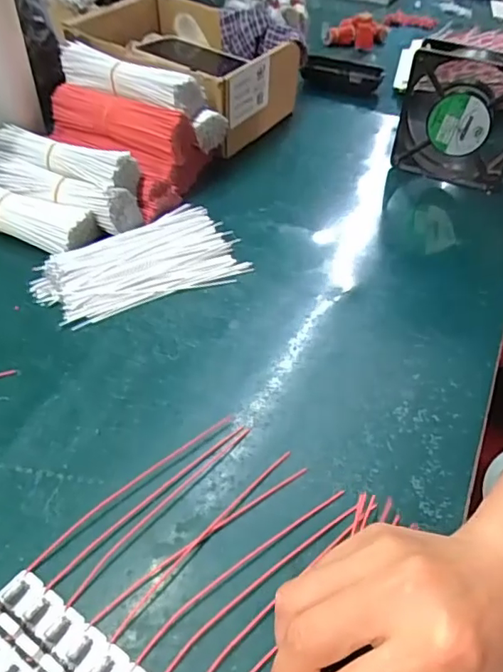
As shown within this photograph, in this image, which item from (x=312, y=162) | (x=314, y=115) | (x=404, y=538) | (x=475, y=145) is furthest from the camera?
(x=314, y=115)

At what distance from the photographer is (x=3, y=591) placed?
262mm

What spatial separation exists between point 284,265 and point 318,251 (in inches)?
1.43

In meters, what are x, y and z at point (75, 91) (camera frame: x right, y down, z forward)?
(-0.170, -0.236, 0.549)

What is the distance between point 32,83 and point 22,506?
0.453 meters

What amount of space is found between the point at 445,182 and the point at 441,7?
0.739 meters

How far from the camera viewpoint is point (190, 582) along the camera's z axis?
0.888ft

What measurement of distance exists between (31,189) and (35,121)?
0.449 ft

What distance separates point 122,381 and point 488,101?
0.429m

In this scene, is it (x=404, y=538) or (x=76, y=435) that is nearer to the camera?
(x=404, y=538)

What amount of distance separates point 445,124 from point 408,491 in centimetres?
39.7

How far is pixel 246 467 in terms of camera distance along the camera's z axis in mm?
321

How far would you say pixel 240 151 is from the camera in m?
0.611

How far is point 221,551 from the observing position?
0.282 meters

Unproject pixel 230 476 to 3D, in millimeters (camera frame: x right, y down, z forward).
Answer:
(-12, 84, 317)

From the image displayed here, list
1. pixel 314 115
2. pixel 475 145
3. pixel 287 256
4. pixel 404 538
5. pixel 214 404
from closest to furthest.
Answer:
1. pixel 404 538
2. pixel 214 404
3. pixel 287 256
4. pixel 475 145
5. pixel 314 115

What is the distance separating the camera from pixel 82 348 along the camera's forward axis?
0.391 meters

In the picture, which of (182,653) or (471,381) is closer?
(182,653)

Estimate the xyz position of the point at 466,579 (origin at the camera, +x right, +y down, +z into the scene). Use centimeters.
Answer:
(8.5, 9.6, 20.3)

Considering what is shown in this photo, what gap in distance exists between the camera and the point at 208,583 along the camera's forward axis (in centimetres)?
27.1

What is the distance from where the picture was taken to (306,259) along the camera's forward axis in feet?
1.545

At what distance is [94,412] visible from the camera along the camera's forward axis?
35.2cm

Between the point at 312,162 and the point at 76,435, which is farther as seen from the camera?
the point at 312,162
